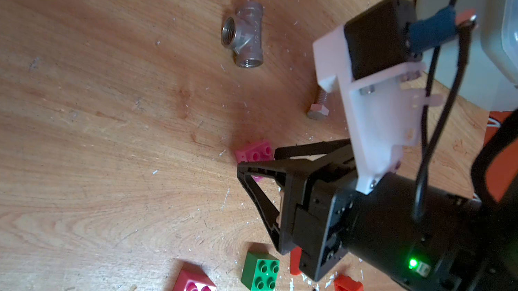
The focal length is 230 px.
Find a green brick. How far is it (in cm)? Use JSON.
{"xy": [262, 271], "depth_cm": 23.8}
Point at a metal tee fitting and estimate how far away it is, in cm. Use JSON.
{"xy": [244, 34], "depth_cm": 20.1}
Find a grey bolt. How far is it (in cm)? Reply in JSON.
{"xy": [317, 107], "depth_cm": 26.3}
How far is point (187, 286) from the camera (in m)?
0.200
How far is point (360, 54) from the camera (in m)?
0.126
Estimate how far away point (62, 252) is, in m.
0.170
